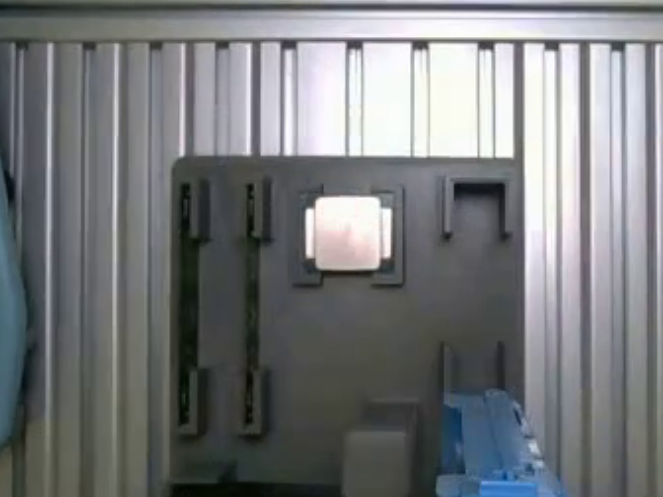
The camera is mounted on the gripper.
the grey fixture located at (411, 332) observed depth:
448 mm.
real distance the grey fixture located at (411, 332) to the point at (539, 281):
82 mm.
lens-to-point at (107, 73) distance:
487 mm.
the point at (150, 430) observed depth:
475 mm.
